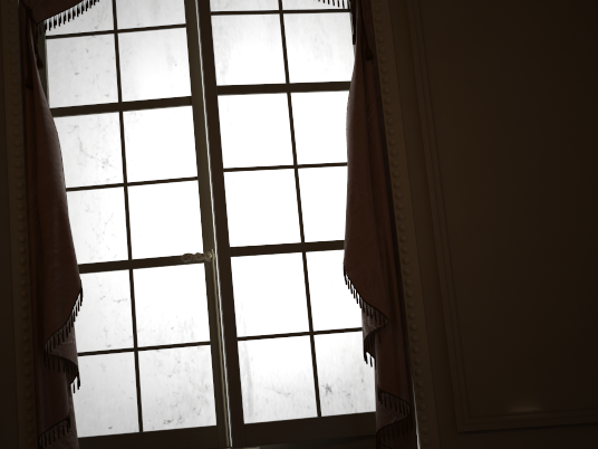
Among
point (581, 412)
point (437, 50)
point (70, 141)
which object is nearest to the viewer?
point (581, 412)

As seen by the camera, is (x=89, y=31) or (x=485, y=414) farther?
(x=89, y=31)

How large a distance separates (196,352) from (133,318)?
27 cm

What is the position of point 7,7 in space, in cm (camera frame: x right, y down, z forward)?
(-108, -80, 360)

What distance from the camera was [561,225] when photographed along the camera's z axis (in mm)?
3380

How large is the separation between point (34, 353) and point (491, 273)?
63.2 inches

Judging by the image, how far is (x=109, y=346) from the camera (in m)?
3.69

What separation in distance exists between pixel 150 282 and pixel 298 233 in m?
0.59

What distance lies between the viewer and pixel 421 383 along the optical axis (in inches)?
135

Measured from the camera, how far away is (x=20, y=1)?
143 inches

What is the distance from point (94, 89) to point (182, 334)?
1018 mm

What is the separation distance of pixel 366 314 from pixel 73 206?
1208 mm

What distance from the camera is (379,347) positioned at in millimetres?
3422

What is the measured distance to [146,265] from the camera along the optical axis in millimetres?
3735

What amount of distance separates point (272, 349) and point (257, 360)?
0.07 metres

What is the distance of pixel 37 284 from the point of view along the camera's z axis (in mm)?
3390

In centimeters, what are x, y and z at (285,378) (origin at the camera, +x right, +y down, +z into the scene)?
(-5, 56, 361)

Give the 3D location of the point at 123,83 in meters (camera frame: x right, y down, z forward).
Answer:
(-0.69, -0.55, 3.86)

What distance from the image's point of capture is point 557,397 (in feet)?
10.9

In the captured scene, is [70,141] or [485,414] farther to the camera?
[70,141]

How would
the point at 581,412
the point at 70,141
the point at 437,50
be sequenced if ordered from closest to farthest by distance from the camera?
1. the point at 581,412
2. the point at 437,50
3. the point at 70,141

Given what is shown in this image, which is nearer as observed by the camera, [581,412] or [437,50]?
[581,412]

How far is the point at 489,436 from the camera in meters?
3.36
